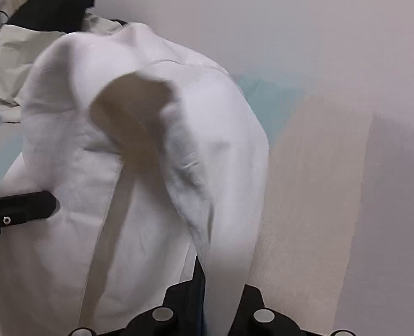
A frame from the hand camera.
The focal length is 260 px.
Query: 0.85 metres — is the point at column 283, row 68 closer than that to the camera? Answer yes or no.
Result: Yes
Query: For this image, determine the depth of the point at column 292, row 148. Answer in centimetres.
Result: Around 42.9 centimetres.
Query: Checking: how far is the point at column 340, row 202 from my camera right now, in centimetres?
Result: It's roughly 34.5 centimetres from the lens.
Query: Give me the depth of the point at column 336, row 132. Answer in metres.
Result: Somewhere near 0.465 metres.
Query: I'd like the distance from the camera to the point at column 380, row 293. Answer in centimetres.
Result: It's 23.8 centimetres away.
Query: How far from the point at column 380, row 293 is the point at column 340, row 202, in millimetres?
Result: I'd say 148 millimetres.
